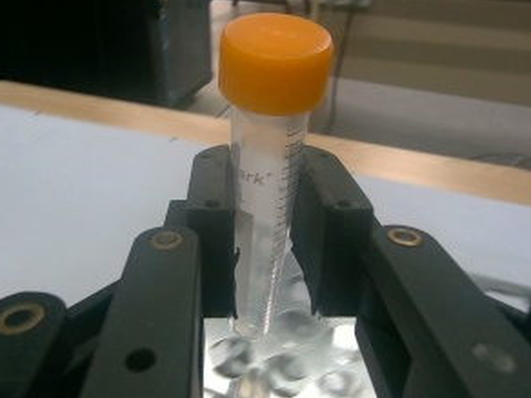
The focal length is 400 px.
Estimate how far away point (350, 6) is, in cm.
134.6
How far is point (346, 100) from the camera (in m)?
2.096
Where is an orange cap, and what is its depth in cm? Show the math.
Location: (275, 44)
Edge pixels: (220, 59), (327, 69)
Size in pixels = √((327 − 220)² + (69 − 59)²) = 107 px
True size ≈ 1.9 cm
Depth = focal length × true size / size in pixels = 400 × 1.9 / 107 = 7.1 cm
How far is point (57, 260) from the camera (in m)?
0.309
